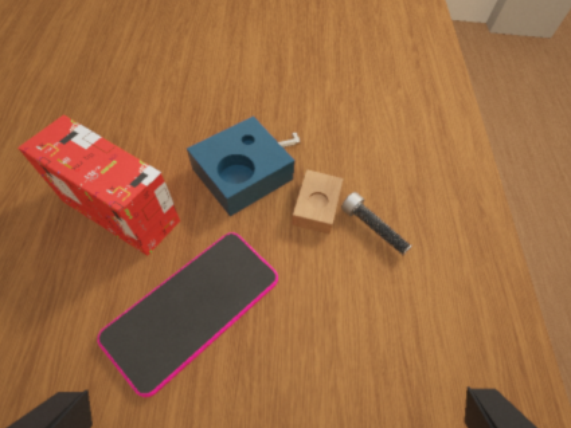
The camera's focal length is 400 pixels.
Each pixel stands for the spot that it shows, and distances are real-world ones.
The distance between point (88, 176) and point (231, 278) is 5.9 inches.
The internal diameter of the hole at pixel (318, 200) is 0.8 inches.
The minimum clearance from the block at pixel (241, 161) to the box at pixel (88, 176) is 1.7 inches.
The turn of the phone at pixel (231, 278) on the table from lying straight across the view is 44°.
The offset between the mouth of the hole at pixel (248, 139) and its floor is 0.4 inches.
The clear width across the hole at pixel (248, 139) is 0.6 inches.
